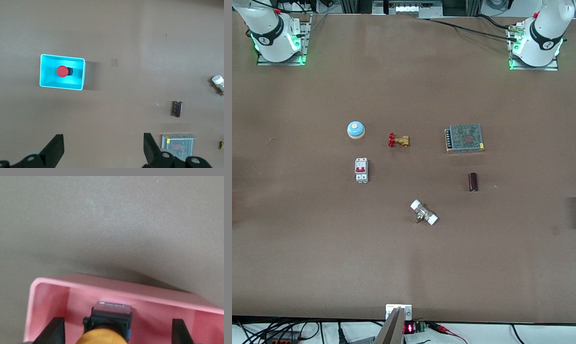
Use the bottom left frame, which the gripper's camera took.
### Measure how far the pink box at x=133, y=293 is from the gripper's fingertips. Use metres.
0.029 m

